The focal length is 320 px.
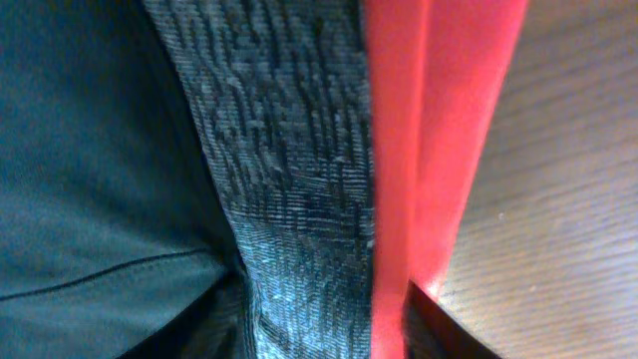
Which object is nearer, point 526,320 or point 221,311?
point 221,311

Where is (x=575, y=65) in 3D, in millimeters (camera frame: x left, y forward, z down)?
(-54, 67, -24)

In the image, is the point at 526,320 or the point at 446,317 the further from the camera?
the point at 526,320

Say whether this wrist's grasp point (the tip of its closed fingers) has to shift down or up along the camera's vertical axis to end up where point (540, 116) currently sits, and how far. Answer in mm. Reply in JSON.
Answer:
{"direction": "up", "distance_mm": 49}

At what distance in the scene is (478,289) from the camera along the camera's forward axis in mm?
101

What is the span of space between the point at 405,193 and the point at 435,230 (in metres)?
0.016

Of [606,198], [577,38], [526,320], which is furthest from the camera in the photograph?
[526,320]

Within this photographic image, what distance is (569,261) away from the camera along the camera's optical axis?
0.321ft

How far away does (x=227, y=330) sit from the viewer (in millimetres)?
84

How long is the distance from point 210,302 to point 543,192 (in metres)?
0.088

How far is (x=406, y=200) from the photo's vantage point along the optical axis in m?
0.087

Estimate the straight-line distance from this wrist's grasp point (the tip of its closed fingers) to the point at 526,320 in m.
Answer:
0.080

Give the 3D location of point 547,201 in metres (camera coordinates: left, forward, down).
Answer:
(-0.062, 0.085, 0.006)

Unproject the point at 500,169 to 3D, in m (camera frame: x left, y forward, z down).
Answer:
(-0.046, 0.080, -0.002)

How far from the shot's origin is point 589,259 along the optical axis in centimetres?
10.1

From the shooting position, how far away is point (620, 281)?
0.104 metres

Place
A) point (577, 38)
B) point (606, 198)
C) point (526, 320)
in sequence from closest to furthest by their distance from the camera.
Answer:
1. point (577, 38)
2. point (606, 198)
3. point (526, 320)

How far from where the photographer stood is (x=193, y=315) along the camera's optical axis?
0.068 meters

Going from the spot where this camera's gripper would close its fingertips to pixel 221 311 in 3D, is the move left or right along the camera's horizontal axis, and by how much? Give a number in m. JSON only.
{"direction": "left", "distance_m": 0.023}

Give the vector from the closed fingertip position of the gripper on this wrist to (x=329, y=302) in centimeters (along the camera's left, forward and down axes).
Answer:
(-0.4, 0.8, 0.5)

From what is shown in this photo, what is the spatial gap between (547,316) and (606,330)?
0.027 metres

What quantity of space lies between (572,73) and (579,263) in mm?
67

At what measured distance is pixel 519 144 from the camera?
7.6cm

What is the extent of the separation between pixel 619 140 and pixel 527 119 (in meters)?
0.026

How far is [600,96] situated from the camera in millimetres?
70

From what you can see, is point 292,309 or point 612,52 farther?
point 292,309

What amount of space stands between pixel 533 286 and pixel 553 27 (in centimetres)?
8.4
